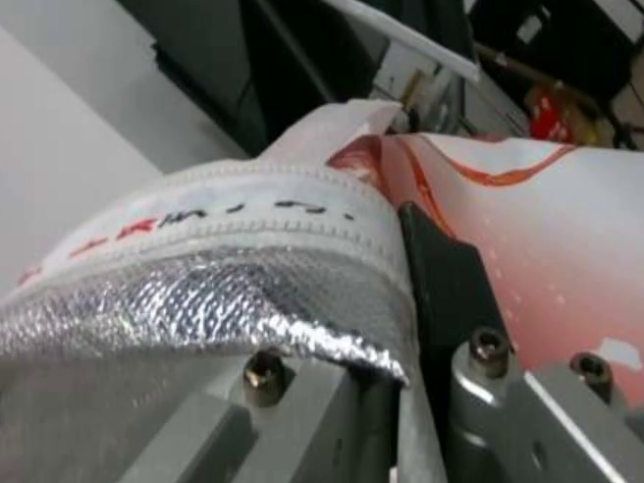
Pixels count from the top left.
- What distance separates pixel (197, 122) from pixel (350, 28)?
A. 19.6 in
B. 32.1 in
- A. 19.6 in
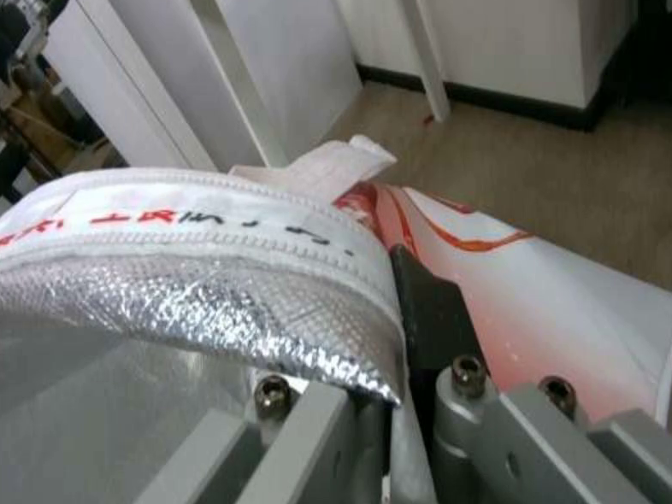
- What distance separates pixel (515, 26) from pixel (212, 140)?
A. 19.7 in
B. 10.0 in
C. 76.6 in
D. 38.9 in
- D. 38.9 in
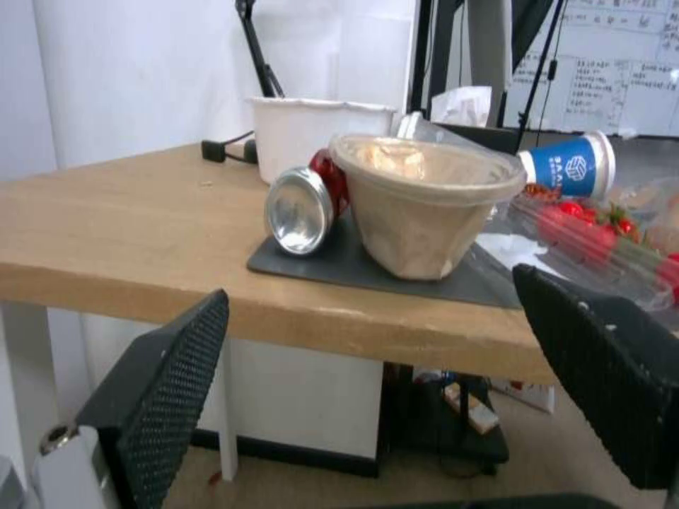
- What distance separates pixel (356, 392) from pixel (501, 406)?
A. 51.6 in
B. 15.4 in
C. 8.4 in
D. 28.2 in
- D. 28.2 in
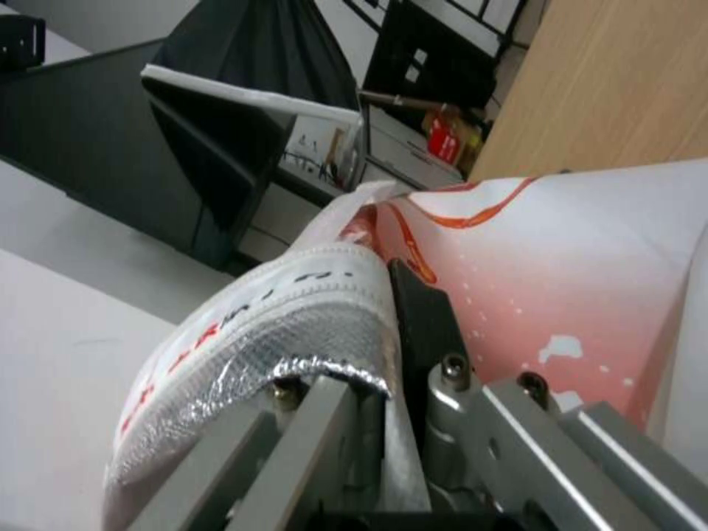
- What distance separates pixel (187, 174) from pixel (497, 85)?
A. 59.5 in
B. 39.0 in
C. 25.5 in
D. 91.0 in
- D. 91.0 in
